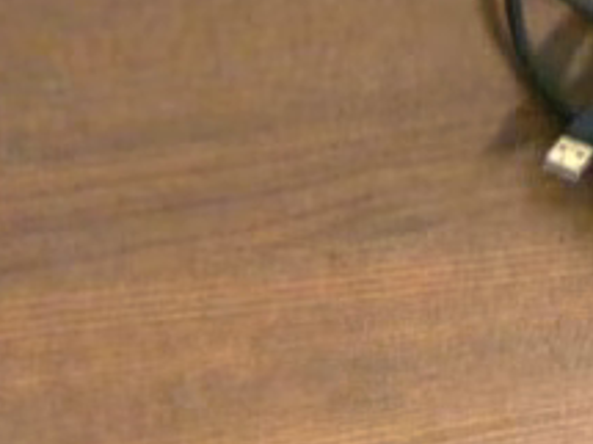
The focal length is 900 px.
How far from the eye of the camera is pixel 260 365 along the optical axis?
0.258 meters

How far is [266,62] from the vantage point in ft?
0.937

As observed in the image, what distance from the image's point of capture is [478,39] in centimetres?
29.5

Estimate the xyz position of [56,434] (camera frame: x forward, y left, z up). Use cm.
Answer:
(24.8, 6.2, -5.6)

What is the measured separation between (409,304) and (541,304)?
4.2cm

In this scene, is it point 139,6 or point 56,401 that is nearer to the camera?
point 56,401

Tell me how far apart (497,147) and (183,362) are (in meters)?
0.118

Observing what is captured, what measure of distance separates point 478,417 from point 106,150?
5.27 inches

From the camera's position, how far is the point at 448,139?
0.930ft

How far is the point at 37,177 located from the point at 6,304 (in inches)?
1.46

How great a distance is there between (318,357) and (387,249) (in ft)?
0.126

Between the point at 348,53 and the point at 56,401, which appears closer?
the point at 56,401

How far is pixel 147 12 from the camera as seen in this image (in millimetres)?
287

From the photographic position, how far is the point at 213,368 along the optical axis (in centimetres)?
25.7

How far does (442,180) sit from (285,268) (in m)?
0.057

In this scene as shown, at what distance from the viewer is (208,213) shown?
26.9 cm

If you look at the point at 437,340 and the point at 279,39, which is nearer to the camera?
the point at 437,340

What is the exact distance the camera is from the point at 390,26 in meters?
0.294

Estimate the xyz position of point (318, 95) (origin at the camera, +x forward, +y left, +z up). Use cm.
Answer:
(28.4, -0.8, 4.0)

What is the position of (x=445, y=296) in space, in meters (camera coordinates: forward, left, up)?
(0.268, -0.045, -0.022)

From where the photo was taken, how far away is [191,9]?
0.946 feet
